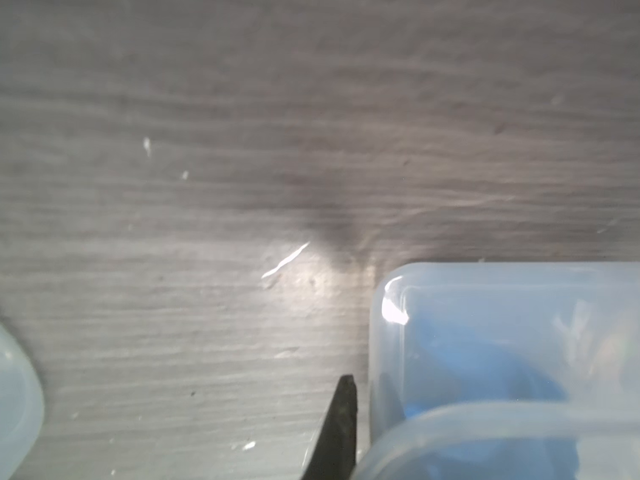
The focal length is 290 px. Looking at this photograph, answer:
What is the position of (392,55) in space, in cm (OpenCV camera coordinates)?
(2.2, -5.2, 8.1)

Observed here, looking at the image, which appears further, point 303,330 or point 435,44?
point 303,330

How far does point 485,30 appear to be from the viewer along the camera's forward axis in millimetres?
78

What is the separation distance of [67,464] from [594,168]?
0.898 ft

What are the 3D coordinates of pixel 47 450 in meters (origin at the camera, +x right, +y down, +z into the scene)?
(-0.128, 0.094, 0.158)

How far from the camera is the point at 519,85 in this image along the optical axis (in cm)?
8.4

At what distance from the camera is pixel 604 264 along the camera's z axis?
0.378 ft

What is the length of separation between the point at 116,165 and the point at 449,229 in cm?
11.6

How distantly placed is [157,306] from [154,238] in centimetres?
2.8

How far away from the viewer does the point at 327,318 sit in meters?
0.127

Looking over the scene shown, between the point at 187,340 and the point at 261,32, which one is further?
the point at 187,340

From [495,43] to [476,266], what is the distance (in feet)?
0.253

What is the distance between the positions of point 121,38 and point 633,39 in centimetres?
15.4

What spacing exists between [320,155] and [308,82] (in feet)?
0.068

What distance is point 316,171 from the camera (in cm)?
9.7

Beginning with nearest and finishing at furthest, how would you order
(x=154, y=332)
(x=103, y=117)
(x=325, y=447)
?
(x=325, y=447), (x=103, y=117), (x=154, y=332)

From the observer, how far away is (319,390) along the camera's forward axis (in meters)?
0.148

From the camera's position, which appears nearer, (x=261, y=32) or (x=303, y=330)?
(x=261, y=32)

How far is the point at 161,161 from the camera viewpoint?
0.316ft

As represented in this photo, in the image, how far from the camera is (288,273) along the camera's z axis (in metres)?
0.116

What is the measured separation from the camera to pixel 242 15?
79mm

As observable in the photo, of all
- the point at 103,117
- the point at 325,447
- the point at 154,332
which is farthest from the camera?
the point at 154,332

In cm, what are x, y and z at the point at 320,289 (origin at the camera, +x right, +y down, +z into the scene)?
(0.1, 1.9, 12.0)
